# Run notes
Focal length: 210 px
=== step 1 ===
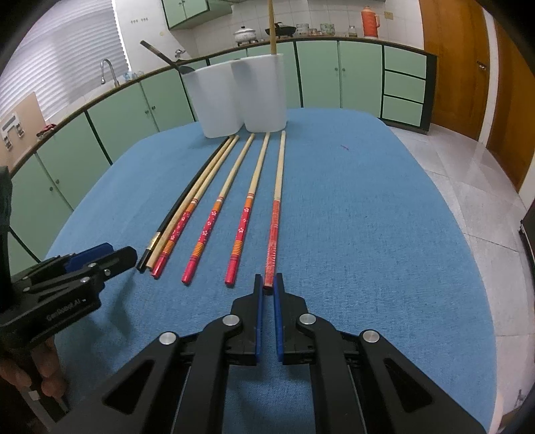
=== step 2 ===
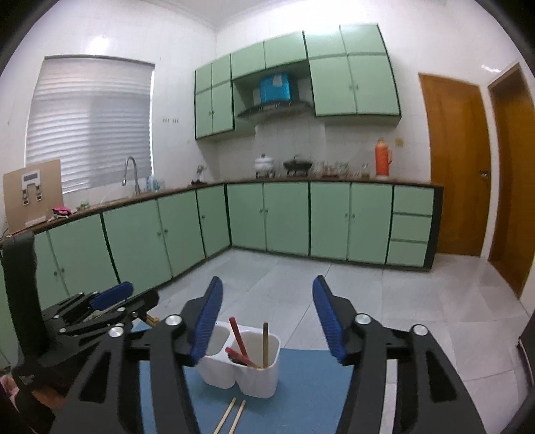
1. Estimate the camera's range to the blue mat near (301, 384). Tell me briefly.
Approximately 11.7 inches.
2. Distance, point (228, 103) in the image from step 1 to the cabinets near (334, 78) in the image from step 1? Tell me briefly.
About 64.5 inches.
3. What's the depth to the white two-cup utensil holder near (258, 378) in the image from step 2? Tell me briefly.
Looks like 9.5 inches.
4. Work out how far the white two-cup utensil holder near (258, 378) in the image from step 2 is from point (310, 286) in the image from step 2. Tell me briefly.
53.5 inches or so.
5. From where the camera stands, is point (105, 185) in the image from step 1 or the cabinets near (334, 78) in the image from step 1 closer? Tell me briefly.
Looks like point (105, 185) in the image from step 1.
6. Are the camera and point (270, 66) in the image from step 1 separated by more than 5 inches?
yes
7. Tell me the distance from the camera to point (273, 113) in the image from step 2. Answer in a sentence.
It's roughly 76.2 inches from the lens.
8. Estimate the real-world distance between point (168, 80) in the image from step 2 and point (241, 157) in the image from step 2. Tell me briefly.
Close to 57.9 inches.
